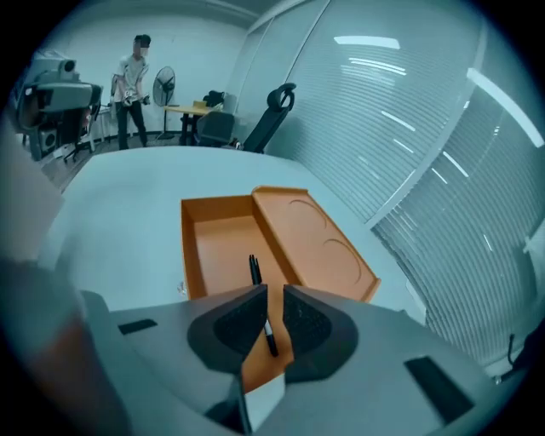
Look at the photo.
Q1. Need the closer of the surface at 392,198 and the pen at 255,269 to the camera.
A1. the pen at 255,269

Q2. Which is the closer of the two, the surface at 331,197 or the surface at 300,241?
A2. the surface at 300,241

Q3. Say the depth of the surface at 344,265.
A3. 191 mm

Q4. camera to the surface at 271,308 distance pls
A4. 163 mm

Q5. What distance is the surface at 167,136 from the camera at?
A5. 1427 mm

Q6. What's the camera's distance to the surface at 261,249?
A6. 227 mm

